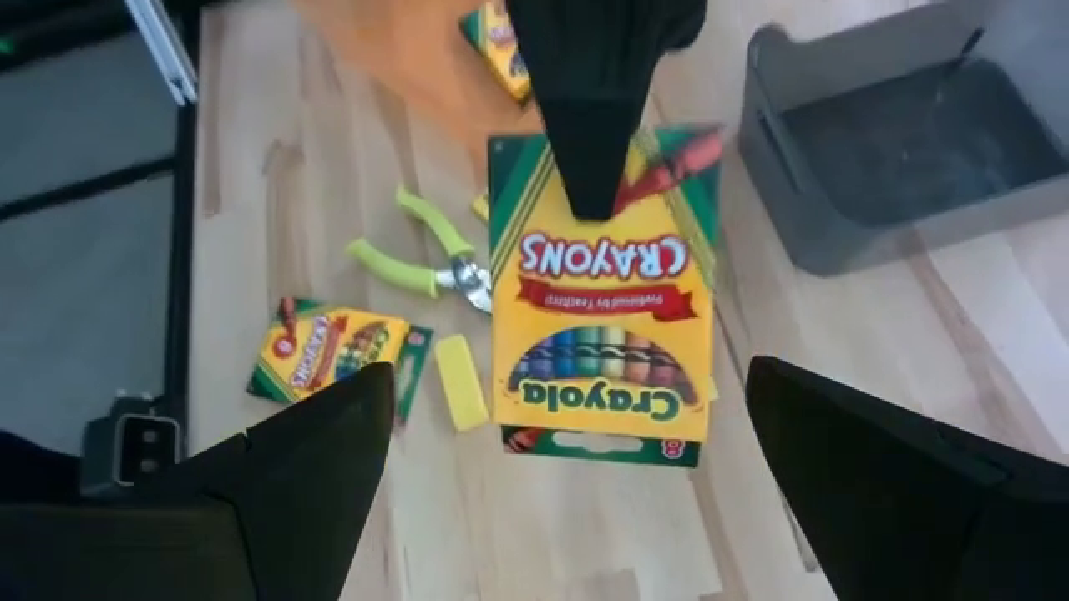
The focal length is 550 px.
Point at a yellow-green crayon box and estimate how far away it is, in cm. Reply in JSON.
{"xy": [603, 284], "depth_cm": 16.0}
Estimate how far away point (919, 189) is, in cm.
34.0
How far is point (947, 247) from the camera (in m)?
0.328
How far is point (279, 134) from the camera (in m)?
0.442
